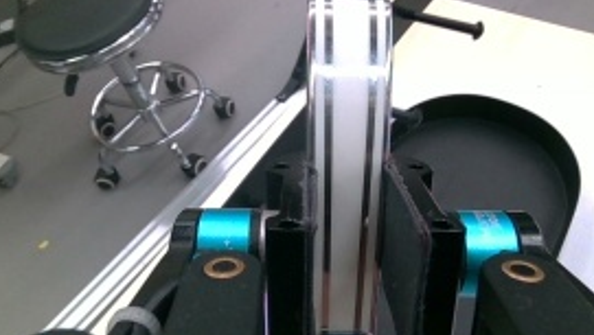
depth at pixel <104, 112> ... 137.3 centimetres.
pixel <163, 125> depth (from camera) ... 124.4 centimetres.
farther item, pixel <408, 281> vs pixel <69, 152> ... Pixel <69, 152>.
